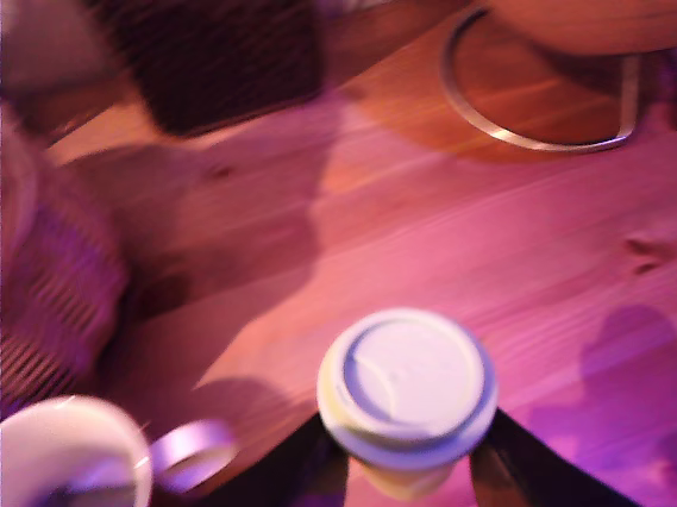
- width of the coffee cup at (406, 380) in scene: 31 mm
- depth to the coffee cup at (406, 380): 95 mm
